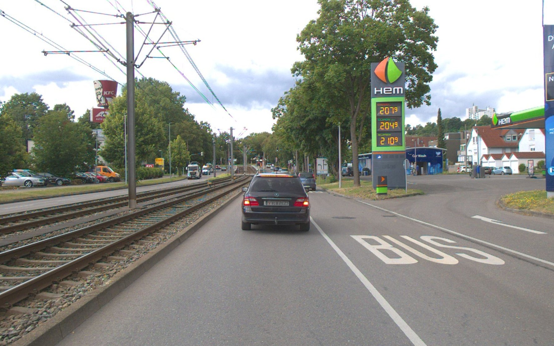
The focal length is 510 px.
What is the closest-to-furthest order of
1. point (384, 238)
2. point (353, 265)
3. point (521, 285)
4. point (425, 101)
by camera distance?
point (521, 285), point (353, 265), point (384, 238), point (425, 101)

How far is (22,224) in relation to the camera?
1525 centimetres

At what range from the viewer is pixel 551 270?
7983mm

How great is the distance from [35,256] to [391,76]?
25.8m

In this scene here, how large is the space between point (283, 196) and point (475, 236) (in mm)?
4679

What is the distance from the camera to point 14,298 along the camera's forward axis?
18.0ft

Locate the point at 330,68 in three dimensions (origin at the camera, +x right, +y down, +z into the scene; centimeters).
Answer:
(353, -659, 3337)

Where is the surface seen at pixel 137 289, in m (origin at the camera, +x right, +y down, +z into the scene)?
(-1.77, 1.42, 6.44)

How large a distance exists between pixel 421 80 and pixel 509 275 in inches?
1127

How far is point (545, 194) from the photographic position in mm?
20257

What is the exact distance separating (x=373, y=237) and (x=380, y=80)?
21000 mm

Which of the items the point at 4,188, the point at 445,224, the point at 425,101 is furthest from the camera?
the point at 4,188

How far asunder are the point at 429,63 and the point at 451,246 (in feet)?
85.5

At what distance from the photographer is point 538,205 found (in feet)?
57.6

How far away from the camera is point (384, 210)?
65.9ft

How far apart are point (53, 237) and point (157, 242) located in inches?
118

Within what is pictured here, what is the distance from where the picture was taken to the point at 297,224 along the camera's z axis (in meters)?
12.3

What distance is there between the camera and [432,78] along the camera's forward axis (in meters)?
35.7

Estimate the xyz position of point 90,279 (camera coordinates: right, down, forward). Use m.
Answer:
(-2.51, 1.36, 6.82)

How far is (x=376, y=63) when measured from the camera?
31273mm

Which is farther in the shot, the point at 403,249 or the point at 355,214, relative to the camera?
the point at 355,214

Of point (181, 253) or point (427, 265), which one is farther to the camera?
point (181, 253)

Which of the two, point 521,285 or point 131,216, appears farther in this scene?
point 131,216
